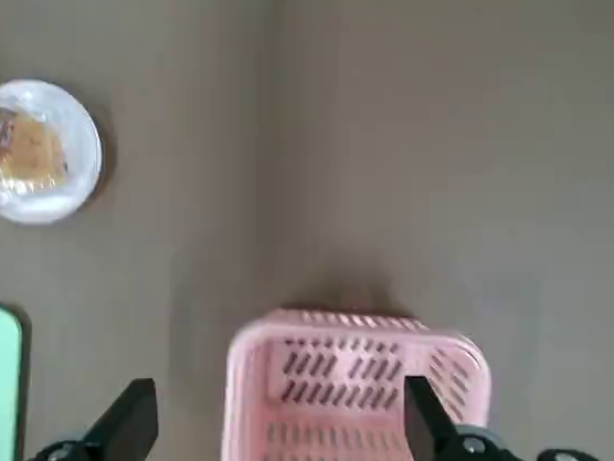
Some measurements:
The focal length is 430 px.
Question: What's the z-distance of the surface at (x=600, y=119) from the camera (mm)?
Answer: I'd say 568 mm.

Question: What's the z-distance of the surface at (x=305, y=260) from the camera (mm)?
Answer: Somewhere near 585 mm.

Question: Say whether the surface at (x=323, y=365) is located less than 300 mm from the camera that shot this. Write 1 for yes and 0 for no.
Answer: 0

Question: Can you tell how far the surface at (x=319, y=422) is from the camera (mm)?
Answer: The surface at (x=319, y=422) sits about 592 mm away.

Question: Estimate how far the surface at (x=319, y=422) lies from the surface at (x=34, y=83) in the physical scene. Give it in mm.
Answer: Roughly 593 mm in a straight line.

